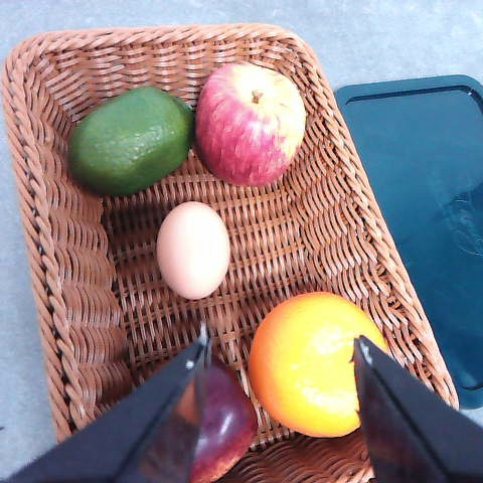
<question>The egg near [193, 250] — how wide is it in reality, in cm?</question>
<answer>4.3</answer>
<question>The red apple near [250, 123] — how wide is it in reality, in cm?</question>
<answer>6.9</answer>
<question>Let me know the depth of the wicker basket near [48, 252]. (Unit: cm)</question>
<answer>22.7</answer>
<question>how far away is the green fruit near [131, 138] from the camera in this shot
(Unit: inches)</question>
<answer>10.4</answer>
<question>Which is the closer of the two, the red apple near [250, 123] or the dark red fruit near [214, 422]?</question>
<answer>dark red fruit</answer>
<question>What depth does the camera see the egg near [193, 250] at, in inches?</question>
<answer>10.3</answer>
